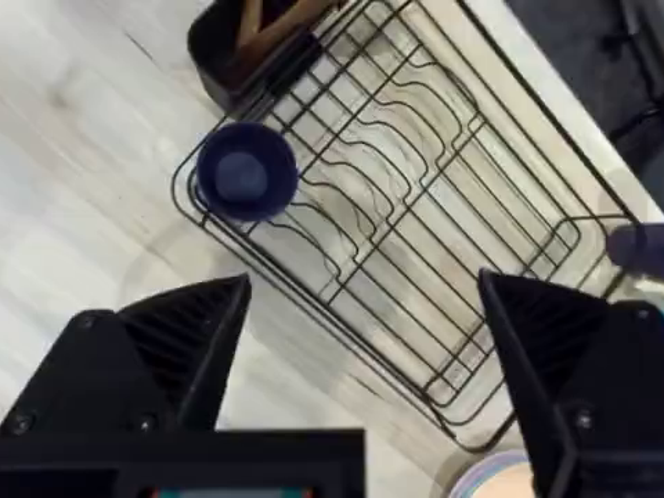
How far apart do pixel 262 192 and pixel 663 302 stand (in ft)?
1.513

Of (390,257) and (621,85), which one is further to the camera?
(621,85)

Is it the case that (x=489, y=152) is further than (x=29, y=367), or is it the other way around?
(x=489, y=152)

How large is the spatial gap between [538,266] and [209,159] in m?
0.410

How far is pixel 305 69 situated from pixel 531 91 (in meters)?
0.218

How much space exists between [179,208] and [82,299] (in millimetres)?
120

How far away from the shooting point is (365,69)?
0.520 meters

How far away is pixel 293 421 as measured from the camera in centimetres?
54.6

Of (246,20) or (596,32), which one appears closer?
(246,20)

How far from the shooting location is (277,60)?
406 mm

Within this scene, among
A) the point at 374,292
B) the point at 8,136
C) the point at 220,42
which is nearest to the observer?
the point at 220,42

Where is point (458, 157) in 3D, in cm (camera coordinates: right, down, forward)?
(14.2, -10.3, 56.0)

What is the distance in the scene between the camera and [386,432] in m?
0.577

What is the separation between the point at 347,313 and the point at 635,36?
1.604 m

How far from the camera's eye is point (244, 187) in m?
0.488

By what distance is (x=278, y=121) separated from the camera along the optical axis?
501 mm

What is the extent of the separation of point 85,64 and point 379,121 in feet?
0.918

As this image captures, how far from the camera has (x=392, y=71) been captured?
52.7 centimetres

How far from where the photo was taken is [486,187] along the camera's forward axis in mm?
573

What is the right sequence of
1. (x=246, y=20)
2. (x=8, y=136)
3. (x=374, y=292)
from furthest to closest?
(x=374, y=292)
(x=8, y=136)
(x=246, y=20)

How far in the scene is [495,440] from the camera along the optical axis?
508 millimetres

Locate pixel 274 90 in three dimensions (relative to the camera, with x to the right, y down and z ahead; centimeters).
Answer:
(-5.4, -14.9, 47.6)

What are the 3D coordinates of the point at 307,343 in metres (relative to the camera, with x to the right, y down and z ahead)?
(-0.025, 0.101, 0.540)
